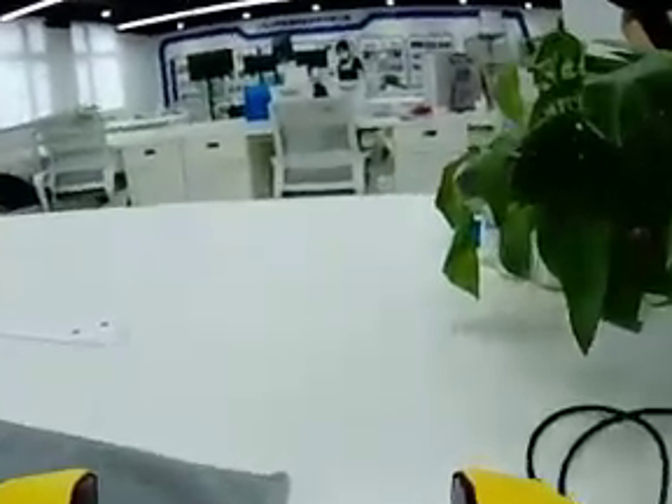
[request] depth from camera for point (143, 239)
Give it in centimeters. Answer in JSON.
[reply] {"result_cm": 82.2}
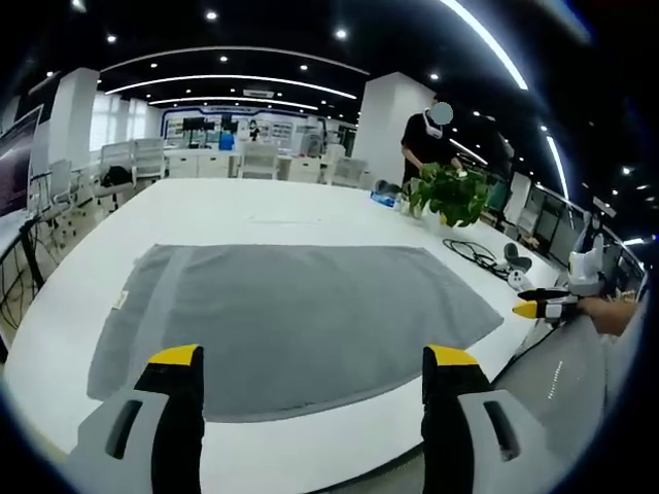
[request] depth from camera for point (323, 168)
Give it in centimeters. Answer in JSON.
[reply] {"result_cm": 283.9}
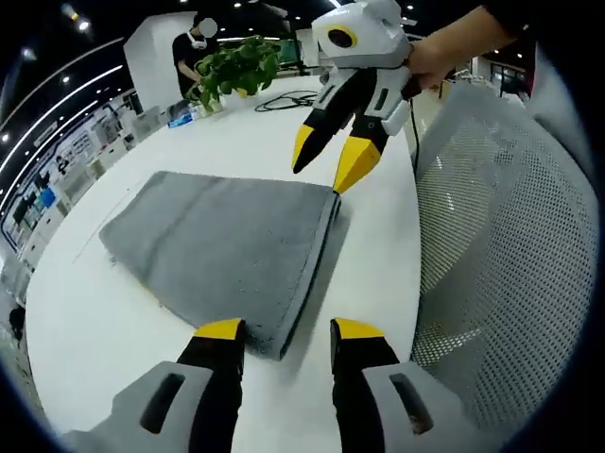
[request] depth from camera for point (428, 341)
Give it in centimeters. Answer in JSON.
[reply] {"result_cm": 11.2}
